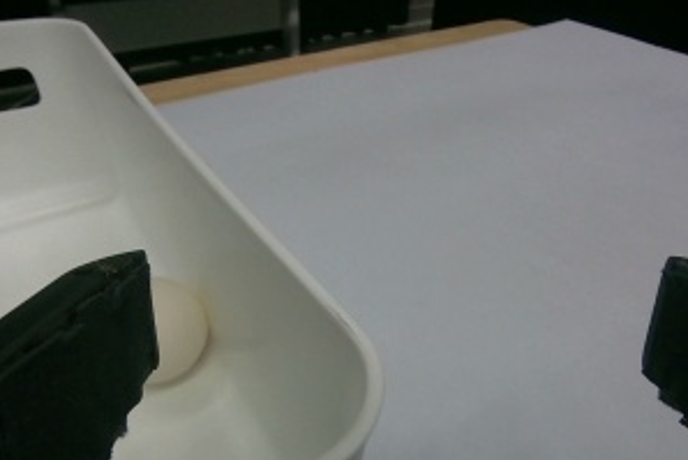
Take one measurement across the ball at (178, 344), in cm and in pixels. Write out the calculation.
True size ≈ 3.7 cm
Edge pixels: (176, 379), (182, 285)
Size in the image = √((182 - 176)² + (379 - 285)²) = 94 px
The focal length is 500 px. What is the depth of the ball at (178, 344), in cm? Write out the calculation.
Depth = focal length × true size / size in the image = 500 × 3.7 / 94 = 19.7 cm
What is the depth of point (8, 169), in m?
0.275
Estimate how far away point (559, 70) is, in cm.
52.1
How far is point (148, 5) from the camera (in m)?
1.551
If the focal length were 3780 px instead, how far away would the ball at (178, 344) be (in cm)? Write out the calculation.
Depth = focal length × true size / size in the image = 3780 × 3.7 / 94 = 148.8 cm
